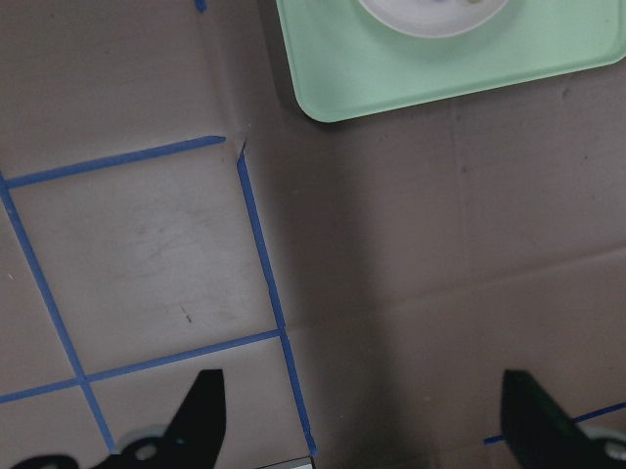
How far away from the viewer does the spot at 38,99 sit?
Answer:
44.7 centimetres.
Estimate the real-world distance between the spot at 34,131 and the spot at 38,99.
Answer:
3.2 centimetres.
closer one? the spot at 360,322 / the spot at 81,213
Answer:
The spot at 81,213.
